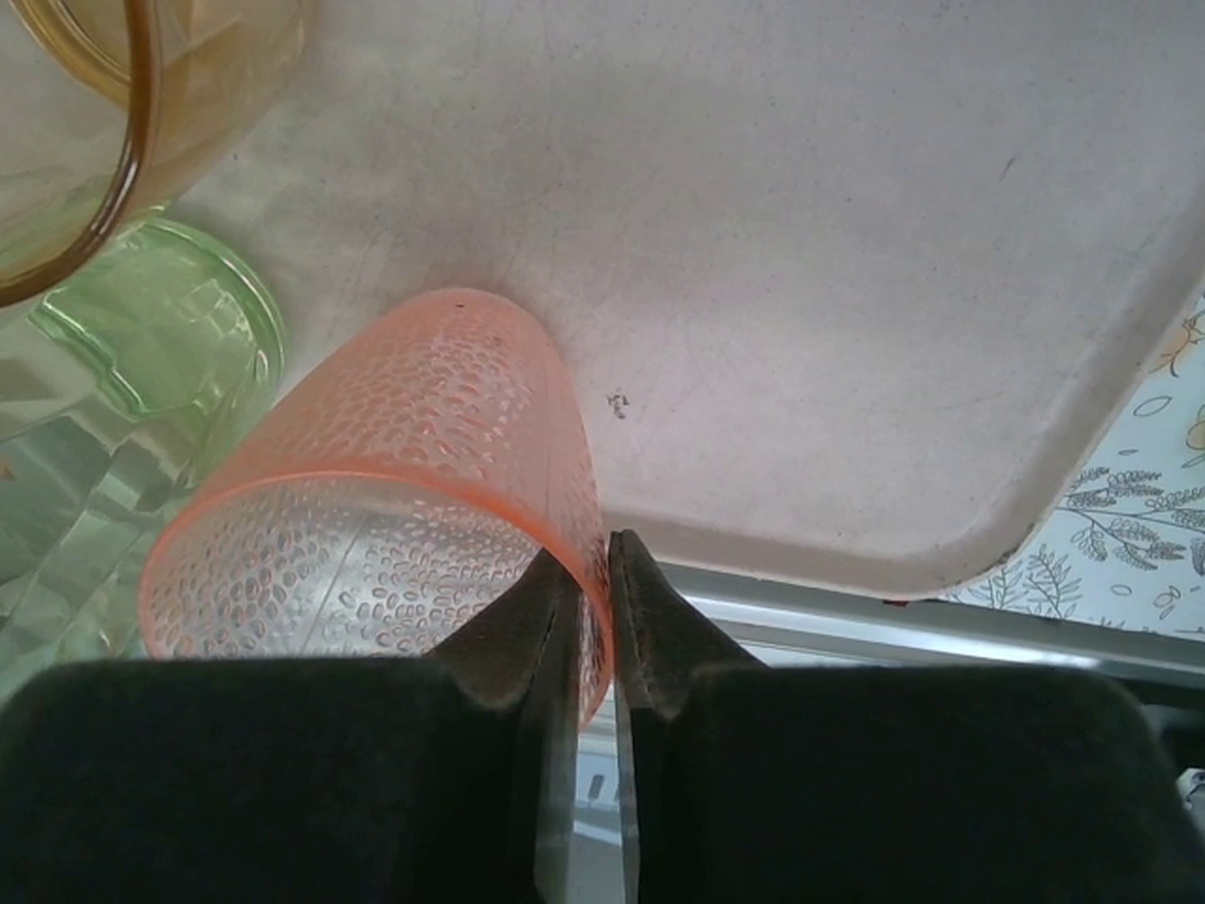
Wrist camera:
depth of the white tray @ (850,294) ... 189 millimetres
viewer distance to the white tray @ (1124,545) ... 237 millimetres
